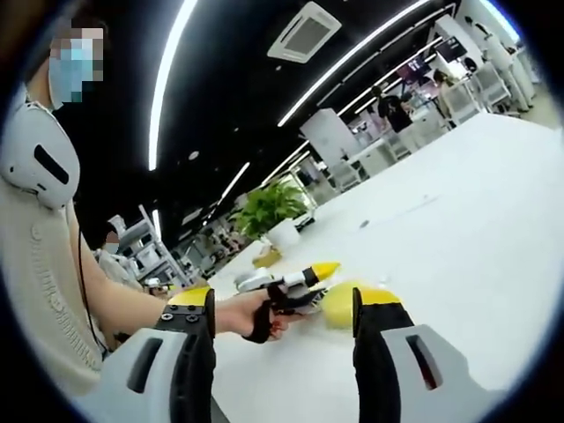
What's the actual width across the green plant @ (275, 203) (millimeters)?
186mm
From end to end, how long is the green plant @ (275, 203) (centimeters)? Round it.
36cm
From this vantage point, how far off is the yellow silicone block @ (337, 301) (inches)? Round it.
10in
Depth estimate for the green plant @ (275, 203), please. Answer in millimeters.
863mm
